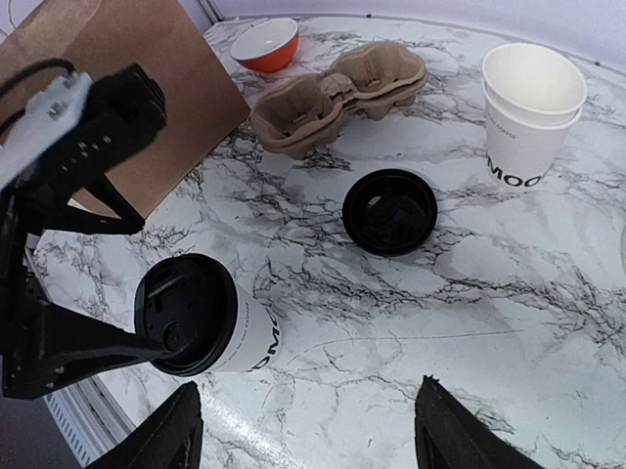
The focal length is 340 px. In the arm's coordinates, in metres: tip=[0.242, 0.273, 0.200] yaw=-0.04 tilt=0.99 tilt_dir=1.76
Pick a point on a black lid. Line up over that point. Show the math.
Black lid: at (389, 205)
Going straight down, the gripper lands at: (381, 397)
Gap right in the picture ~ 0.026 m
Gap up in the picture ~ 0.178 m
Picture right, in the arm's axes = (cos(yaw), sin(yaw)) = (cos(-0.04), sin(-0.04)) = (0.999, -0.040)
Picture up, in the arm's axes = (-sin(yaw), cos(yaw)) = (0.040, 0.999)
Move = gap right * picture right + gap up * picture up = 0.026 * (0.999, -0.040) + 0.178 * (0.040, 0.999) = (0.033, 0.177) m
New position = tip + move = (0.242, 0.273) + (0.033, 0.177) = (0.275, 0.450) m
Distance to move = sqrt(0.033**2 + 0.177**2) = 0.180 m
Lined up already (within 0.02 m)? 0.180 >= 0.02, so no
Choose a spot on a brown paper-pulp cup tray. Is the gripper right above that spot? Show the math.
Brown paper-pulp cup tray: at (377, 77)
Going straight down, the gripper lands at: (381, 397)
Gap right in the picture ~ 0.042 m
Gap up in the picture ~ 0.365 m
Picture right, in the arm's axes = (cos(yaw), sin(yaw)) = (cos(-0.04), sin(-0.04)) = (0.999, -0.040)
Picture up, in the arm's axes = (-sin(yaw), cos(yaw)) = (0.040, 0.999)
Move = gap right * picture right + gap up * picture up = 0.042 * (0.999, -0.040) + 0.365 * (0.040, 0.999) = (0.057, 0.363) m
New position = tip + move = (0.242, 0.273) + (0.057, 0.363) = (0.299, 0.636) m
Distance to move = sqrt(0.057**2 + 0.363**2) = 0.367 m
Lined up (within 0.02 m)? 0.367 >= 0.02, so no
